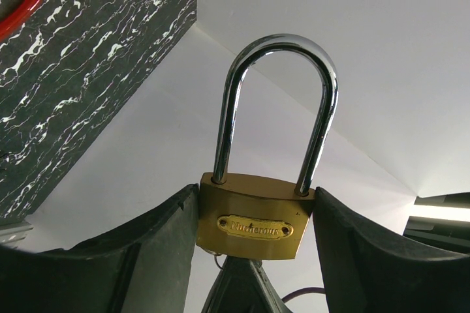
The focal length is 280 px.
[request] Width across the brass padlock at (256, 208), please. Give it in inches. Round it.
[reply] 2 in
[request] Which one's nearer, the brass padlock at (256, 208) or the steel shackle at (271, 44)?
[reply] the steel shackle
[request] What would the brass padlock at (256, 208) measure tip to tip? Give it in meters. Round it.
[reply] 0.10 m
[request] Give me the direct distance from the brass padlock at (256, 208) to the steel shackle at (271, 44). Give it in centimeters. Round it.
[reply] 7 cm
